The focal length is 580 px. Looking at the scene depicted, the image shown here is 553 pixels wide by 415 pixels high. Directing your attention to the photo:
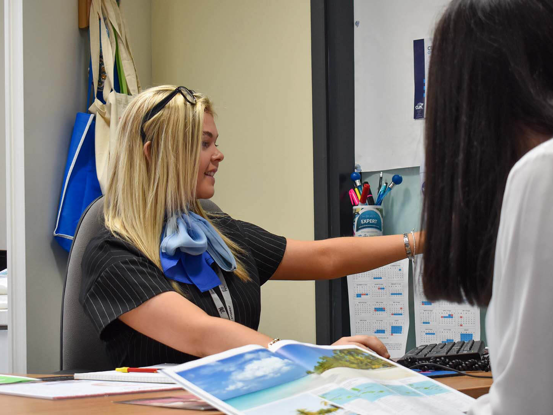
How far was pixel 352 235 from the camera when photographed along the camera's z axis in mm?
2028

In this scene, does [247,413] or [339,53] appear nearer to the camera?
[247,413]

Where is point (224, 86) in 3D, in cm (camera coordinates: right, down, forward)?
(-21, -48, 231)

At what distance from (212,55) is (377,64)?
2.28 feet

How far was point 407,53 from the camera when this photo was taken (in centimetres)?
197

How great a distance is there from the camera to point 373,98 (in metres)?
2.05

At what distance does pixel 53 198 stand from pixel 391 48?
49.3 inches

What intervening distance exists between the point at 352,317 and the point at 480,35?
60.5 inches

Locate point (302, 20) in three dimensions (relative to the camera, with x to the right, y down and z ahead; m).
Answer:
(0.09, -0.68, 2.09)

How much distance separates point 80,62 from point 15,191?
552mm

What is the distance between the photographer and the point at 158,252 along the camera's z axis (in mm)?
1233

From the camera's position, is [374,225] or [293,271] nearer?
[293,271]

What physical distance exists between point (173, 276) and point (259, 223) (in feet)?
3.24

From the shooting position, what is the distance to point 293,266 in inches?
59.7

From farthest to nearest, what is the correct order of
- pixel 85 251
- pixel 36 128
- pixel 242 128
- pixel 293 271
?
pixel 242 128 > pixel 36 128 > pixel 293 271 > pixel 85 251

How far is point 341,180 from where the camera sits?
6.74 feet

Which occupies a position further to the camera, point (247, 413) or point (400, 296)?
point (400, 296)

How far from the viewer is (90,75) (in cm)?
207

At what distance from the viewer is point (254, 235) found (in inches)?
59.3

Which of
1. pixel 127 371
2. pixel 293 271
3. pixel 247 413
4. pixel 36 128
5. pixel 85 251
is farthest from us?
pixel 36 128

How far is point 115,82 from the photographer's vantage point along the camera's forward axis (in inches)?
82.2

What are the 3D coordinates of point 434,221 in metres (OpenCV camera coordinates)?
(0.17, 0.01, 0.61)

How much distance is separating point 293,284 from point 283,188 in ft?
1.18
